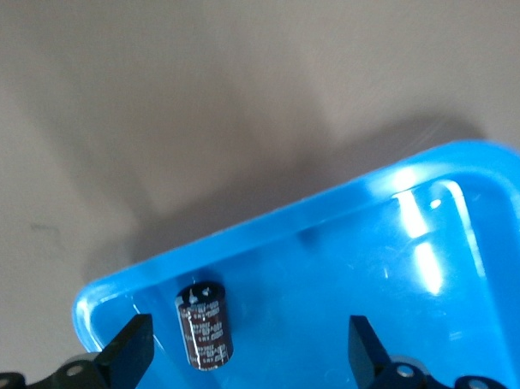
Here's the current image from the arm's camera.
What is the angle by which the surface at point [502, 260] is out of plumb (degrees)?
24°.

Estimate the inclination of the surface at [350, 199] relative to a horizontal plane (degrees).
11°.

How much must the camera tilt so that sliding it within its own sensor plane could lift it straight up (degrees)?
70°.

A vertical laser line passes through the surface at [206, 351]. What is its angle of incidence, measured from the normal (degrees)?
12°.

